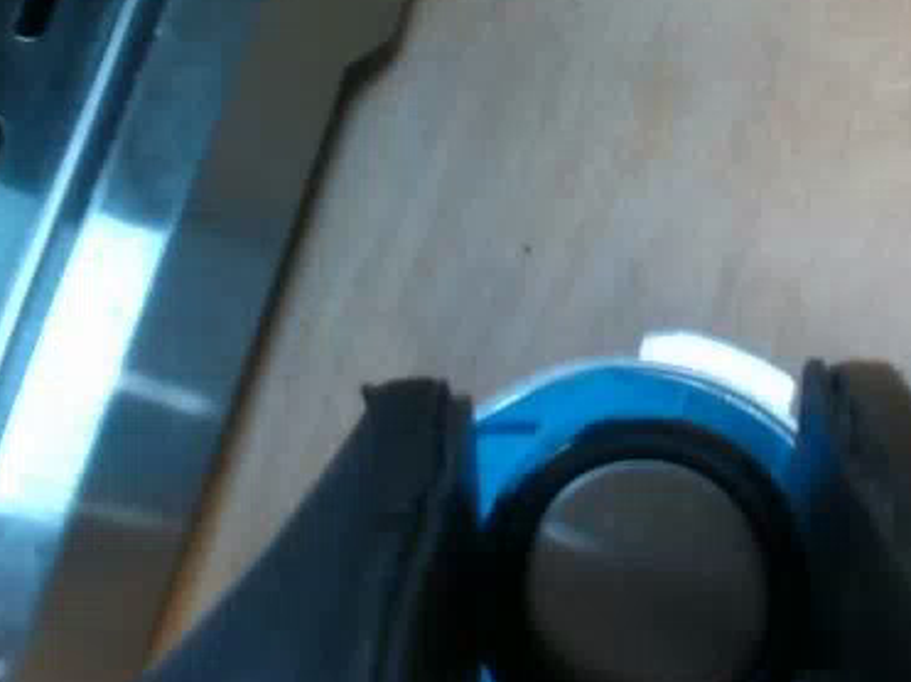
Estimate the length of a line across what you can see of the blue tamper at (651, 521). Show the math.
Actual size: about 2.3 cm
Endpoints: (484, 527), (788, 517)
Size in the image = sqrt((788 - 484)^2 + (527 - 517)^2) = 304 px
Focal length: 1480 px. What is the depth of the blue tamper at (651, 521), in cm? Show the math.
Distance = focal length * actual size / size in the image = 1480 * 2.3 / 304 = 11.2 cm
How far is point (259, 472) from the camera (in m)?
0.25
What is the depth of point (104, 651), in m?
0.21
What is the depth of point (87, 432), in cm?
20.2
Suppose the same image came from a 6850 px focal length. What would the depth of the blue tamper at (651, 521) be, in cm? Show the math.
Distance = focal length * actual size / size in the image = 6850 * 2.3 / 304 = 51.8 cm
